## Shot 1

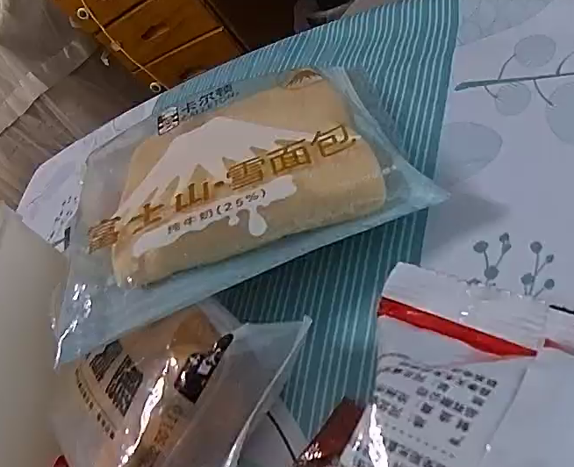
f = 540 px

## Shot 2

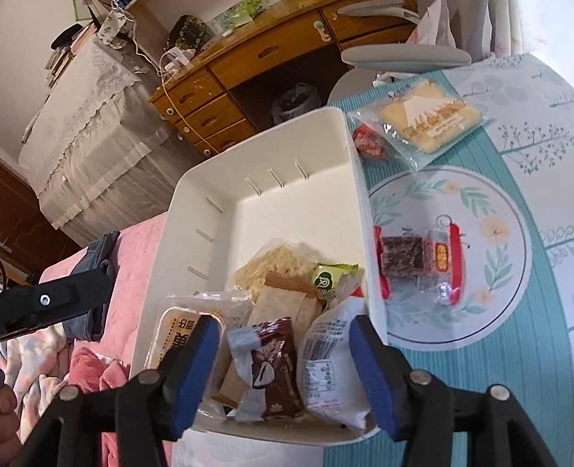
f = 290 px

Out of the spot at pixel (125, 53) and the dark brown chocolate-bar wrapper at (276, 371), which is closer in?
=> the dark brown chocolate-bar wrapper at (276, 371)
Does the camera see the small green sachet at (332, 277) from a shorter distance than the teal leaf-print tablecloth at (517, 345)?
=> no
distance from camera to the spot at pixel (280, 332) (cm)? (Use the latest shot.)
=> 21.7 centimeters, roughly.
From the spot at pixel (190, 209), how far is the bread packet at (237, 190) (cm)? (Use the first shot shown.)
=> Somewhere around 1.9 centimeters.
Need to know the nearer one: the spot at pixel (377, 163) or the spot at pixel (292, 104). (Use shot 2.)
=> Looks like the spot at pixel (377, 163).
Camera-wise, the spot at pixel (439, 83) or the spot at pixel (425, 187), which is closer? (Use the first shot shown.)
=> The spot at pixel (425, 187) is in front.
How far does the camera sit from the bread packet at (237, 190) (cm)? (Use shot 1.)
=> 19.8 centimeters or so.
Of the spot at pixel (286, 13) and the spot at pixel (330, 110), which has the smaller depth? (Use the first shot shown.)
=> The spot at pixel (330, 110) is closest.
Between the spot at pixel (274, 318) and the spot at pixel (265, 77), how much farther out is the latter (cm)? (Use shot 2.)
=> Roughly 122.8 centimeters.
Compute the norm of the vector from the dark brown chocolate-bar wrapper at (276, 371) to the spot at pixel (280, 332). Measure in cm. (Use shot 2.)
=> They're about 3.2 centimeters apart.
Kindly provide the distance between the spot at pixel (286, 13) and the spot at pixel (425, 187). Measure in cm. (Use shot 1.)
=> Just about 128.2 centimeters.
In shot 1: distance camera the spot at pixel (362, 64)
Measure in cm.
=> 27.9 centimeters from the camera.
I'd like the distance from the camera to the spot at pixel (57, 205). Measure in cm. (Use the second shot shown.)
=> It's roughly 164.8 centimeters from the lens.
